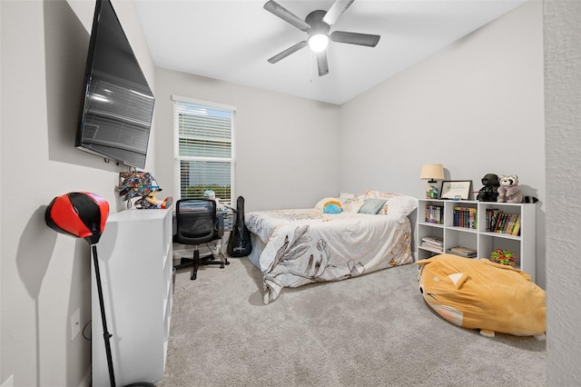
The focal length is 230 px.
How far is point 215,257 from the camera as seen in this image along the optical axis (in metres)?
3.43

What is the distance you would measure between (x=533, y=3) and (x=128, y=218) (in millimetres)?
3825

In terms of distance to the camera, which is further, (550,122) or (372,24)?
(372,24)

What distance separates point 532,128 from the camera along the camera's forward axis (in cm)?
221

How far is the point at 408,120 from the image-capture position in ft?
11.3

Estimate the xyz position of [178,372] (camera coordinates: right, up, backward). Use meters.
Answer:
(-0.65, -1.04, -1.36)

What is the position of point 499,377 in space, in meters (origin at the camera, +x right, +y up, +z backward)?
(1.17, -1.03, -1.30)

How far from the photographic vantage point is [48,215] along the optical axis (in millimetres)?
882

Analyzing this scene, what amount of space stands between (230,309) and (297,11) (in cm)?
291

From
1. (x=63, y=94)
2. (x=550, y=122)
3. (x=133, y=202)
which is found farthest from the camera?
(x=133, y=202)

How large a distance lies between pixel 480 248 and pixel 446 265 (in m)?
0.81

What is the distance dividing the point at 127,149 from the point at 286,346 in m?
1.72

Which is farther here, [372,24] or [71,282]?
[372,24]

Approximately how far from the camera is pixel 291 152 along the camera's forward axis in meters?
4.40

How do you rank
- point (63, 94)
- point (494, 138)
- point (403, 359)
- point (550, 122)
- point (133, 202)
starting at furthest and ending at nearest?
1. point (494, 138)
2. point (133, 202)
3. point (403, 359)
4. point (63, 94)
5. point (550, 122)

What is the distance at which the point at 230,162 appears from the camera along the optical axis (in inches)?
154

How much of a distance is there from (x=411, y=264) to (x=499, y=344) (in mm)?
1528

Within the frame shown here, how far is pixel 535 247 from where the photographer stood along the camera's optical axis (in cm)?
217

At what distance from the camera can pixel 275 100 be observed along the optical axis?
4.21m

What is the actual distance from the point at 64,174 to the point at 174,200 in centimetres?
259

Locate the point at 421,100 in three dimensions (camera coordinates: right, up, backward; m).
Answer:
(1.84, 1.31, -3.26)

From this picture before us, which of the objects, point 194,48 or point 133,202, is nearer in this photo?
point 133,202

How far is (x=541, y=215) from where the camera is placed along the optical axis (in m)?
2.16
